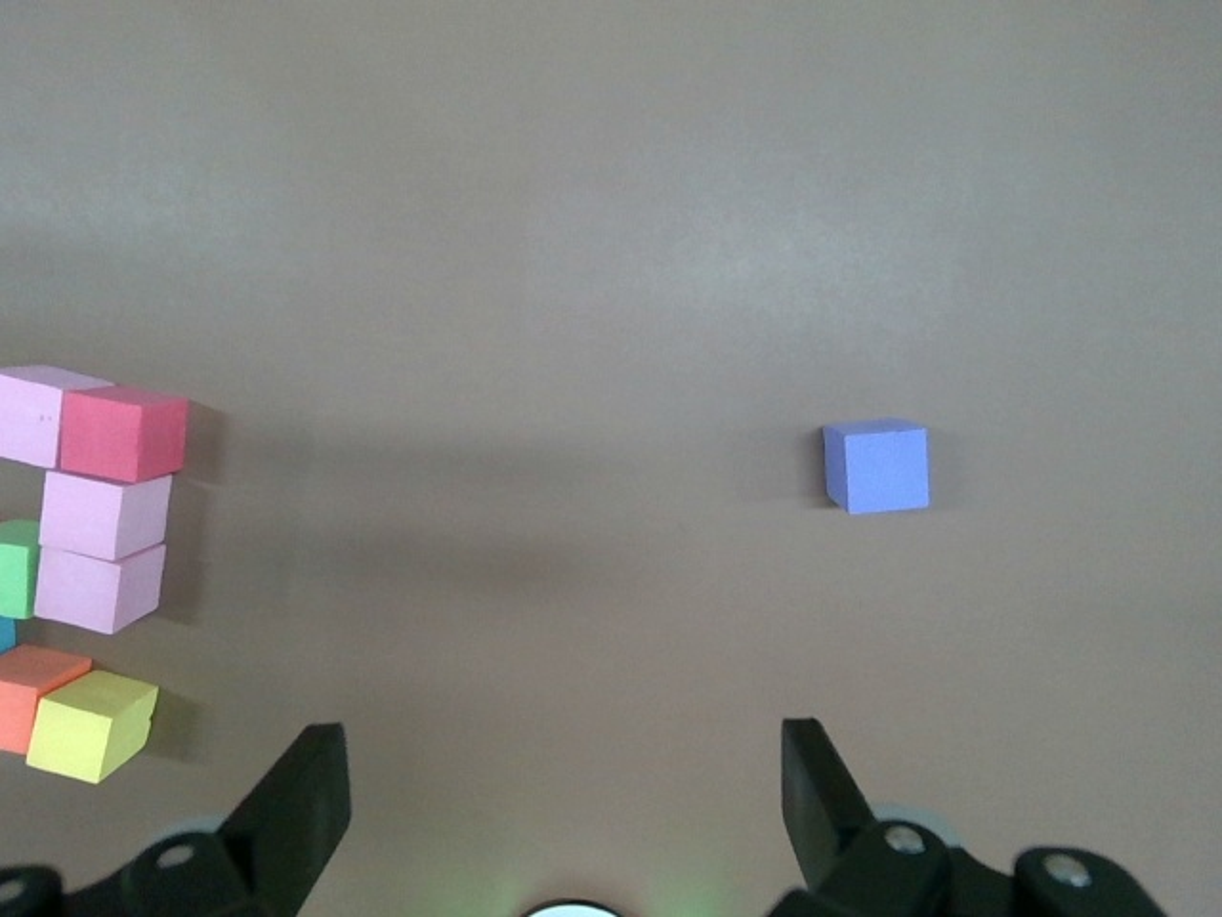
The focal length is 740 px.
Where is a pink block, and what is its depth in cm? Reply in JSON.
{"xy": [104, 520], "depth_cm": 55.8}
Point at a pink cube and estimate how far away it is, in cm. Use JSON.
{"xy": [31, 390], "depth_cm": 54.3}
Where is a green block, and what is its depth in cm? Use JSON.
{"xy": [20, 533], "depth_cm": 59.3}
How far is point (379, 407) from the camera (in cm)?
60.0
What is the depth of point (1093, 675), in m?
0.61
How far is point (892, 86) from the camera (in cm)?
54.8
